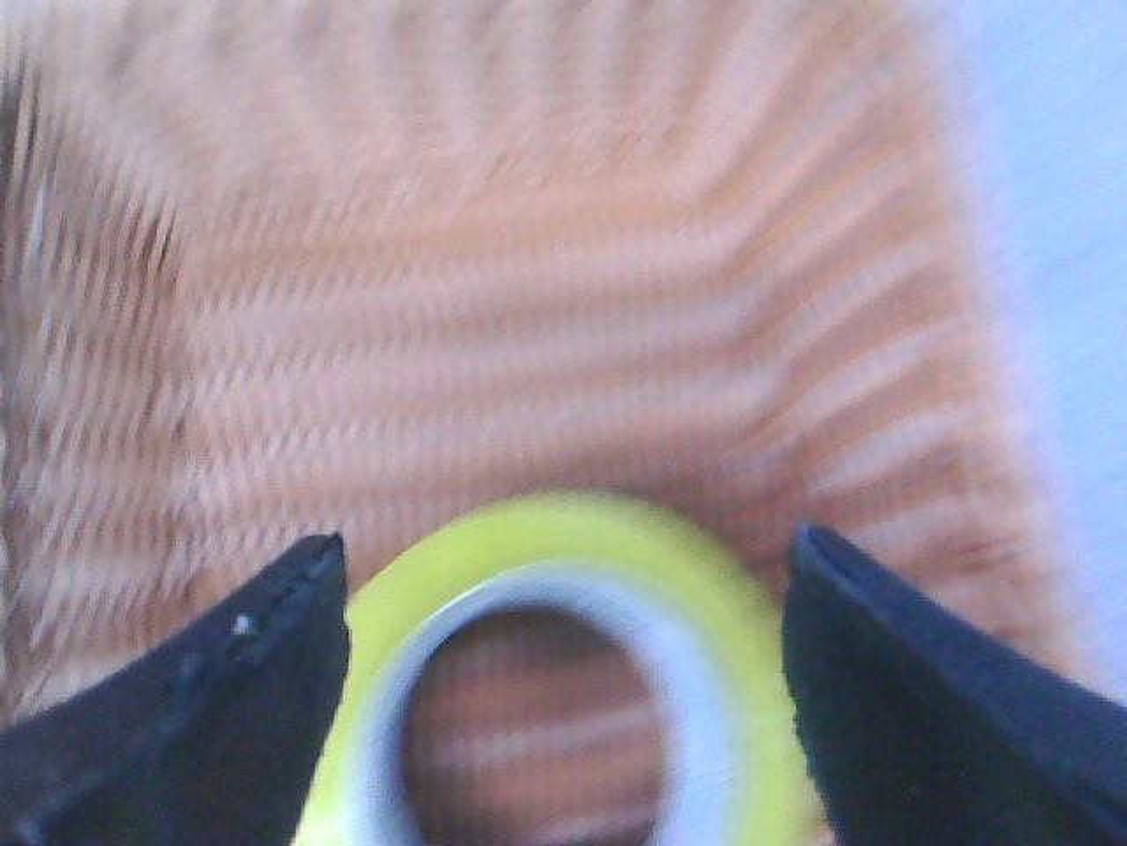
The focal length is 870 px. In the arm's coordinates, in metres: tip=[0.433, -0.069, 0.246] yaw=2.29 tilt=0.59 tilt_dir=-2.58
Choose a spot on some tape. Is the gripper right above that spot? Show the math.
Tape: at (624, 564)
Where the gripper would land: (502, 609)
Error right in the picture ≈ 0.023 m
Error up in the picture ≈ 0.011 m
Picture right, in the arm's axes = (cos(yaw), sin(yaw)) = (cos(2.29), sin(2.29)) = (-0.659, 0.752)
Picture up, in the arm's axes = (-sin(yaw), cos(yaw)) = (-0.752, -0.659)
Move = error right * picture right + error up * picture up = 0.023 * (-0.659, 0.752) + 0.011 * (-0.752, -0.659) = (-0.023, 0.010) m
New position = tip + move = (0.433, -0.069) + (-0.023, 0.010) = (0.410, -0.059) m
Length of the move = sqrt((-0.023)^2 + 0.010^2) = 0.025 m
Lined up (within 0.02 m)? 0.025 >= 0.02, so no
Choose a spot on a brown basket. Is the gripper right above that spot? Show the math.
Brown basket: at (370, 272)
Where the gripper would land: (502, 609)
Error right in the picture ≈ -0.041 m
Error up in the picture ≈ 0.090 m
Picture right, in the arm's axes = (cos(yaw), sin(yaw)) = (cos(2.29), sin(2.29)) = (-0.659, 0.752)
Picture up, in the arm's axes = (-sin(yaw), cos(yaw)) = (-0.752, -0.659)
Move = error right * picture right + error up * picture up = -0.041 * (-0.659, 0.752) + 0.090 * (-0.752, -0.659) = (-0.041, -0.090) m
New position = tip + move = (0.433, -0.069) + (-0.041, -0.090) = (0.392, -0.159) m
Length of the move = sqrt((-0.041)^2 + (-0.090)^2) = 0.099 m
Lined up (within 0.02 m)? 0.099 >= 0.02, so no
